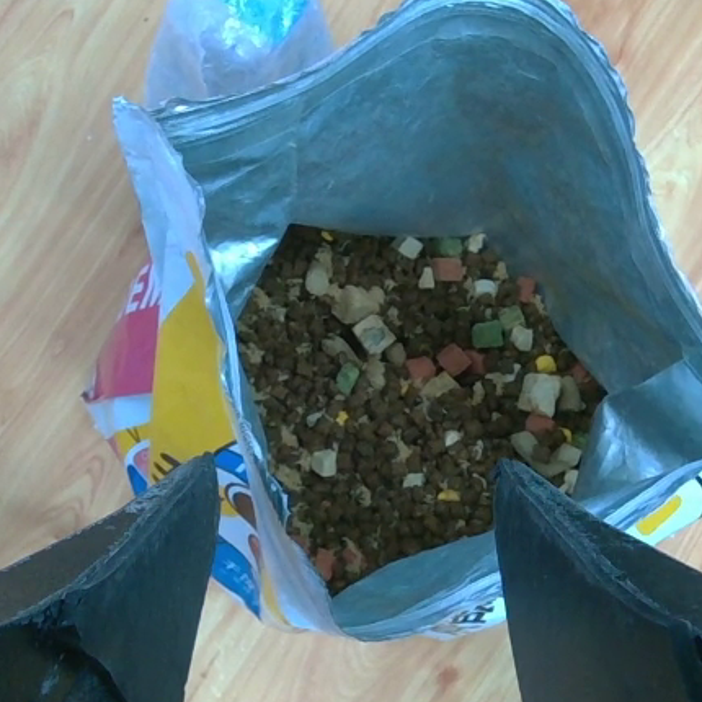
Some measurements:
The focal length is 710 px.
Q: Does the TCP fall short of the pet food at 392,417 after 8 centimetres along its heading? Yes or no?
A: Yes.
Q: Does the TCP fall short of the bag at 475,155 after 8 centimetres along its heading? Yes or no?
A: Yes.
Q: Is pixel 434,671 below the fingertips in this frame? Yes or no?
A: Yes.
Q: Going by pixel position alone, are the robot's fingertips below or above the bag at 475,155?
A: Below.
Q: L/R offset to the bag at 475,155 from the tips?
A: 4.6 centimetres right.
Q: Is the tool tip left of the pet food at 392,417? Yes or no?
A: Yes.
